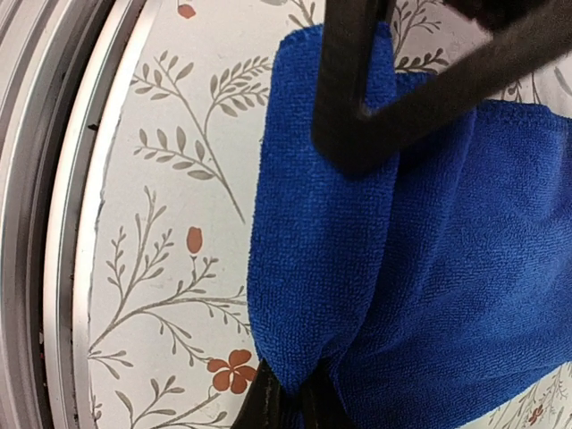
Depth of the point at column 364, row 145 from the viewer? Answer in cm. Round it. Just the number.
7
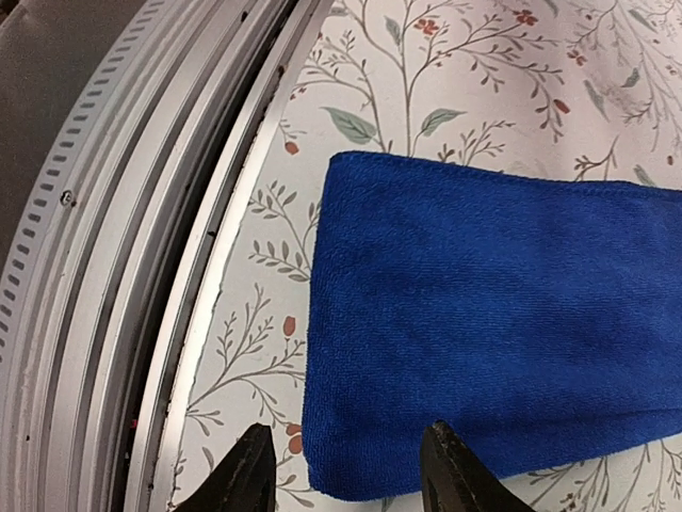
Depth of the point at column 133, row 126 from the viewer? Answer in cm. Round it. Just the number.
19
